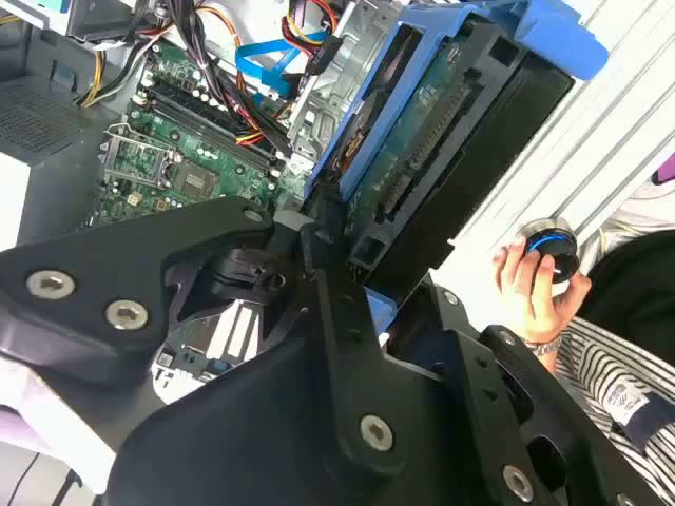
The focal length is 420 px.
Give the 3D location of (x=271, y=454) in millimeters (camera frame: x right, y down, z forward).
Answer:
(-9, 29, 60)

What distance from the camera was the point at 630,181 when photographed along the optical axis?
47.7cm

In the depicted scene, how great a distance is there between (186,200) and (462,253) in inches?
13.52

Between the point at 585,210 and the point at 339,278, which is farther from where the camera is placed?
the point at 585,210

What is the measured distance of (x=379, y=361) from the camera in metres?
0.077

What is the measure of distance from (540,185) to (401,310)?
428mm

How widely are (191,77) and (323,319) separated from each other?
407 mm

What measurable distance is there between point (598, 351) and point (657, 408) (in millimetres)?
118

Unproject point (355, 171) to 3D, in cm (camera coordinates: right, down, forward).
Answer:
(0.7, -2.7, 14.3)

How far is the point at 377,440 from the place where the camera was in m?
0.063

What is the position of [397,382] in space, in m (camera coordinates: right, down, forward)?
(0.012, 0.026, 0.082)

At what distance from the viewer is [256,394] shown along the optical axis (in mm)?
68

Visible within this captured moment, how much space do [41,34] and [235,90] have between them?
0.716 ft

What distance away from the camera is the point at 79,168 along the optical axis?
405 millimetres

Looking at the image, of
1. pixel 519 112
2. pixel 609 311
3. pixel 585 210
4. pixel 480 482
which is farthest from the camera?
pixel 609 311

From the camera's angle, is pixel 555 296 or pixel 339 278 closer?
pixel 339 278

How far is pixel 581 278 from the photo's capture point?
49.8 centimetres

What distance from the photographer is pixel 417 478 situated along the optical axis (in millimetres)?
65

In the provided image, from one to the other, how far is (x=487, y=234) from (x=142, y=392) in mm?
504

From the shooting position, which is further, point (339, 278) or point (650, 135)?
point (650, 135)

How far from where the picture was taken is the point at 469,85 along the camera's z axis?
0.091m

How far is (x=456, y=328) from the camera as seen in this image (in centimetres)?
10.9

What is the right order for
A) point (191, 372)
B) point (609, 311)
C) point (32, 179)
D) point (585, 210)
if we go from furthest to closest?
point (609, 311) > point (585, 210) > point (191, 372) > point (32, 179)
